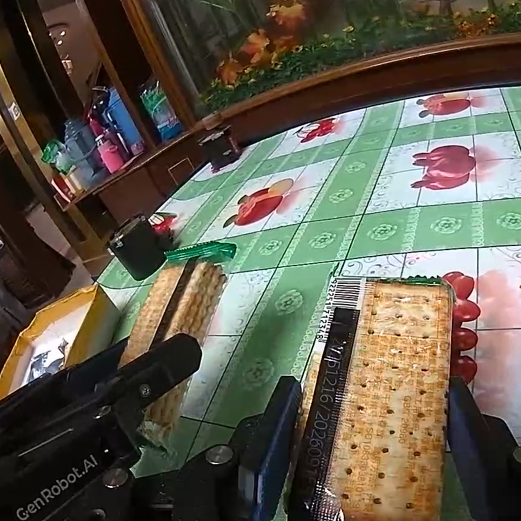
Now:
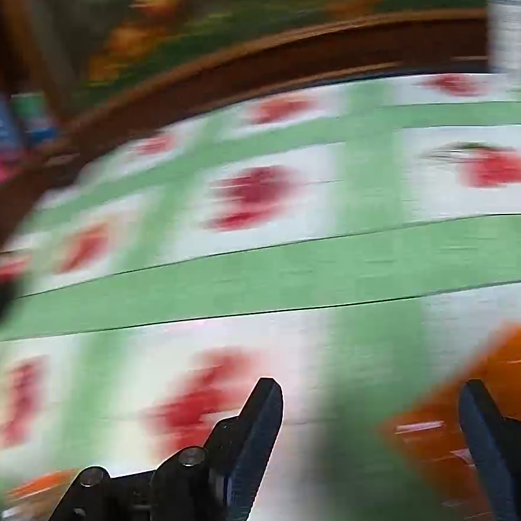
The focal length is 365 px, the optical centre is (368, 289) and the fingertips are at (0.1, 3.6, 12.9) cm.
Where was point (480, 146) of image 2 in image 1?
out of view
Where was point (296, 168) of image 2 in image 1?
[484, 147]
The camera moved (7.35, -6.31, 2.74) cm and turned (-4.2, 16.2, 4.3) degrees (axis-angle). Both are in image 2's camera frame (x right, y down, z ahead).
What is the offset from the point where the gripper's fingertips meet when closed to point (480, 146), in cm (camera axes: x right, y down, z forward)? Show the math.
Same point in image 1: out of view, so can't triangulate
Depth ≈ 29.9 cm
Right of the camera ≈ 10.2 cm
Down from the camera ≈ -12.9 cm
Offset = (right, down, depth) - fingertips = (10.2, -12.9, 29.9) - (0.1, 3.6, 12.9) = (10.1, -16.5, 17.0) cm
Between the fingers? no
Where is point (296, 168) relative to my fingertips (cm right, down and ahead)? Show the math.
Same point in image 1: (484, 147)
Lens distortion: too large to triangulate
Depth ≈ 31.5 cm
Right of the camera ≈ -6.5 cm
Down from the camera ≈ -11.1 cm
Offset = (right, down, depth) - fingertips = (-6.5, -11.1, 31.5) - (0.1, 3.6, 12.9) = (-6.6, -14.7, 18.6) cm
Between the fingers? no
